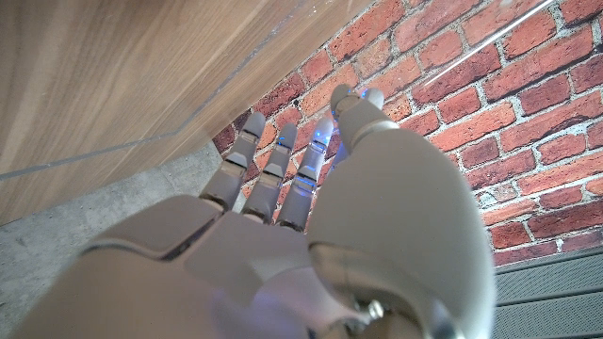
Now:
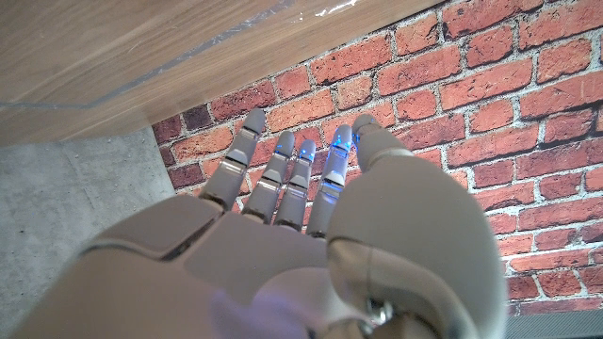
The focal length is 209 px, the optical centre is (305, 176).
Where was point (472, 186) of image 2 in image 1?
[521, 115]
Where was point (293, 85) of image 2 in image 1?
[317, 69]
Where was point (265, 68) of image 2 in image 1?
[291, 62]
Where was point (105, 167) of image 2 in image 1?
[188, 179]
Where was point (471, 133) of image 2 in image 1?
[508, 59]
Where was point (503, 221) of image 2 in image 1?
[568, 143]
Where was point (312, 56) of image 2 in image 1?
[329, 37]
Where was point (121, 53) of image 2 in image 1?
[196, 85]
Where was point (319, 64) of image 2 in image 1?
[337, 42]
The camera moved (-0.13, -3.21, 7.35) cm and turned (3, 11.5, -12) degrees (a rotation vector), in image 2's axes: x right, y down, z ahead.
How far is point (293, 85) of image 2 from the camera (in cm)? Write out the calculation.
Match in image 1: (317, 69)
Lens distortion: small, but non-square pixels can throw off triangulation
Depth by eye ≈ 53.8 cm
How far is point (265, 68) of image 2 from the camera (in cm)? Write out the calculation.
Match in image 1: (291, 62)
Lens distortion: small, but non-square pixels can throw off triangulation
Depth by eye ≈ 47.1 cm
